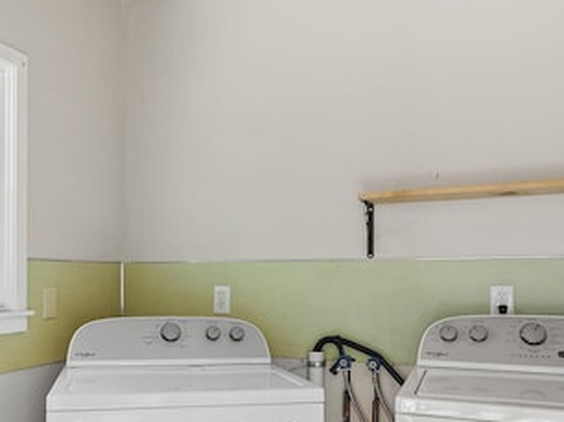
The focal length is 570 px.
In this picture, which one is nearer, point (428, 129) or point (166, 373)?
point (166, 373)

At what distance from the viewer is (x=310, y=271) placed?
2.22 m

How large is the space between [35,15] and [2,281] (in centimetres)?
94

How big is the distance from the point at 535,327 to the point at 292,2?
58.9 inches

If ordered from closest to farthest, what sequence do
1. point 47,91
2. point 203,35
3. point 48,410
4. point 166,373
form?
point 48,410 → point 166,373 → point 47,91 → point 203,35

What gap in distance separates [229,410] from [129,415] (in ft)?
0.86

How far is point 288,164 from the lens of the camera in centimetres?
230

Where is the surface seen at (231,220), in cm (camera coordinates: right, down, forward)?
(-21, 4, 234)

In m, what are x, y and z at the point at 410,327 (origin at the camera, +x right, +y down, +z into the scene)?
(0.45, 0.43, 2.08)

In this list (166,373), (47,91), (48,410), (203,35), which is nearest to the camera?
(48,410)

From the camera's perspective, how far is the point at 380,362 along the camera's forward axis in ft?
6.81

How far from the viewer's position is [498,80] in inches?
83.6

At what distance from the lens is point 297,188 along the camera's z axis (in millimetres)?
2279

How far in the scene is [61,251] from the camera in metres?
2.07

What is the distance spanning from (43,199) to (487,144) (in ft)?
5.15

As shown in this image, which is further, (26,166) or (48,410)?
(26,166)

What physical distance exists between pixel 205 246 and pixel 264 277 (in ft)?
0.96

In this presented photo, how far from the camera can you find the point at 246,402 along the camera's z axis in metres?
1.47

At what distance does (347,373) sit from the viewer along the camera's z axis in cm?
212

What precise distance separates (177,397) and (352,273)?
0.95m

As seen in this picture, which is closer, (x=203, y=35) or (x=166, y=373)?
(x=166, y=373)

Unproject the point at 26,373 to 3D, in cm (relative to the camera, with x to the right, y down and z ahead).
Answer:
(-88, 56, 185)

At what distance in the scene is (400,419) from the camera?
1.35m
